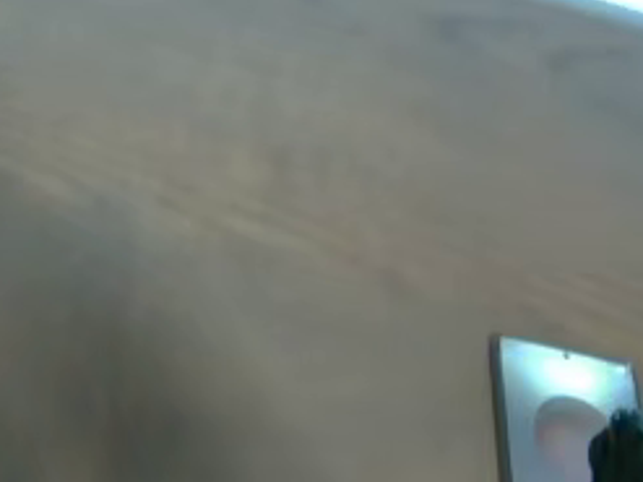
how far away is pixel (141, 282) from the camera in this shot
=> The depth is 41.3 centimeters.
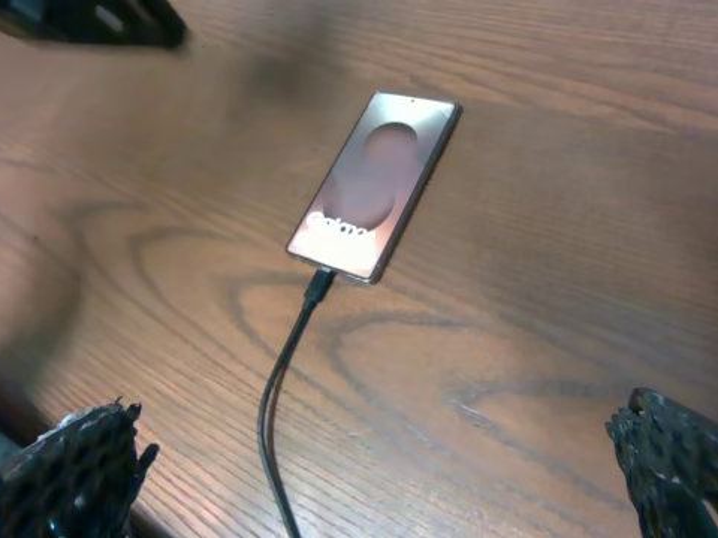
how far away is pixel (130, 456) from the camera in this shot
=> The depth is 9.6 centimeters.
